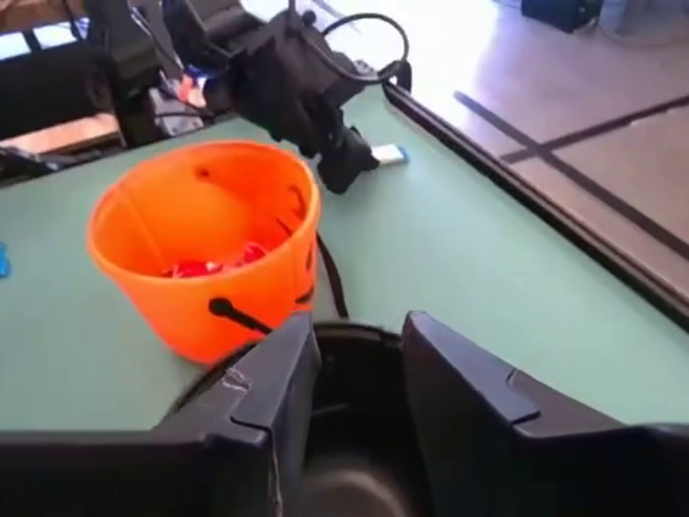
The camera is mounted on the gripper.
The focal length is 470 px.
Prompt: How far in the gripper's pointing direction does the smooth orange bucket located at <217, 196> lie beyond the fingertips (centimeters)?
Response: 34.1

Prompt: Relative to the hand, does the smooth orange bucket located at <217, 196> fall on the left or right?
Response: left

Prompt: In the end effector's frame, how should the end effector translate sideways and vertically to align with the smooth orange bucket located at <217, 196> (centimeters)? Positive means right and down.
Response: -11.3, 4.7

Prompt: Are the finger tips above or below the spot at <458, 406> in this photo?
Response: above

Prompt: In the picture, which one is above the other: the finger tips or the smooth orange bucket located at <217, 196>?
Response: the smooth orange bucket located at <217, 196>

